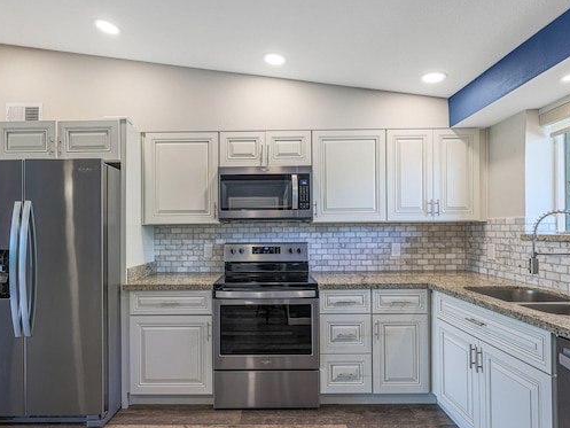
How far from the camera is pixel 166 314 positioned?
2570 mm

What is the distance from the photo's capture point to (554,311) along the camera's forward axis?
2.01 metres

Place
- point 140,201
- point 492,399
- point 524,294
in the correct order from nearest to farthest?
point 492,399 < point 524,294 < point 140,201

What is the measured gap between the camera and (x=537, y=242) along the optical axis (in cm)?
249

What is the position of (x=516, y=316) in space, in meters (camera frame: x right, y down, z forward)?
(1.06, 0.47, 1.72)

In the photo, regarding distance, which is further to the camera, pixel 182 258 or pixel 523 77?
pixel 182 258

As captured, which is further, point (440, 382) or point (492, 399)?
point (440, 382)

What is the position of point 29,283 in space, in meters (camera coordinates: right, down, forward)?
(-1.64, 0.45, 2.21)

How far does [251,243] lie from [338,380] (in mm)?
1260

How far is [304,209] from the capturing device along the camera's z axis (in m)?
2.83

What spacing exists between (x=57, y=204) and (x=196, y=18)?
148cm

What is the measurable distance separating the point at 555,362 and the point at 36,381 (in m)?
2.84

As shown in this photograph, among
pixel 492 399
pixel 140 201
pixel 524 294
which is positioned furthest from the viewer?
pixel 140 201

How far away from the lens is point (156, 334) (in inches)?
101

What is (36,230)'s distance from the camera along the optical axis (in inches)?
88.4

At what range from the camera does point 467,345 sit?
217 centimetres

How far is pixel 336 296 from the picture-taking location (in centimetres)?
265

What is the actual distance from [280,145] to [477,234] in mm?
1822

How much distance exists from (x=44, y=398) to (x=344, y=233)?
8.34 ft

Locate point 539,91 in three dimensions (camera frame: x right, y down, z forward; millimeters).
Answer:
(1504, -727, 2276)

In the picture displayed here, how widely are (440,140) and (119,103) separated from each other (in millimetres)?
2664

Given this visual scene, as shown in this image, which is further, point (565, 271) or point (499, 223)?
point (499, 223)

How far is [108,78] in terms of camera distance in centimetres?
296
